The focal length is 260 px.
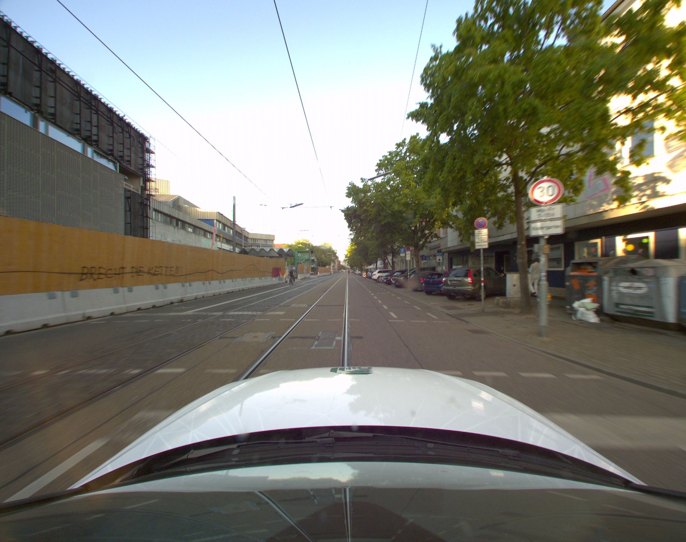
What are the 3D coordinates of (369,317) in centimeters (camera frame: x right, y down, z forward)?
(72, 157, 855)

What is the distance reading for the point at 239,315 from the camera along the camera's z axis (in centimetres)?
873

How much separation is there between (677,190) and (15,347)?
18111 mm

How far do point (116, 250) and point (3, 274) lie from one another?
3.22m

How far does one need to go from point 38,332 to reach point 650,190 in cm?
1949

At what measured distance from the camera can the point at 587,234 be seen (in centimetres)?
1119

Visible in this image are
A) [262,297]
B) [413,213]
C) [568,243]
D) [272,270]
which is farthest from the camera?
[272,270]

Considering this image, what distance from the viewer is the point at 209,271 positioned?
16396 millimetres

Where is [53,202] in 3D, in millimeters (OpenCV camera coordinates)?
(-24924, -5571, 21718)

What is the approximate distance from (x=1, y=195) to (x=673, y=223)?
3621 centimetres

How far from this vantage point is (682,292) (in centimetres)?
525

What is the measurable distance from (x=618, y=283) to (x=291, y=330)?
841 centimetres

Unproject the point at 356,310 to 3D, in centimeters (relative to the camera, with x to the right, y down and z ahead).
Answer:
(35, 157, 1006)

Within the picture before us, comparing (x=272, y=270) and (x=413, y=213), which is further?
(x=272, y=270)

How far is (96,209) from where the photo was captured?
85.9 feet

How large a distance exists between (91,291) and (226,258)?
9.92 m

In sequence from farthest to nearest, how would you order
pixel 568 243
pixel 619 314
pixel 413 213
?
pixel 413 213
pixel 568 243
pixel 619 314

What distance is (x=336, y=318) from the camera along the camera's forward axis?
8.33 m

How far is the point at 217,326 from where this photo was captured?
23.5ft

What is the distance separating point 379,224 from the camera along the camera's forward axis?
2136 centimetres

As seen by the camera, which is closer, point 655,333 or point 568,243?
point 655,333

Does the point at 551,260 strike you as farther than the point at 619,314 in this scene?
Yes

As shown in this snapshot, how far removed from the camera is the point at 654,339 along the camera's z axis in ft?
17.1
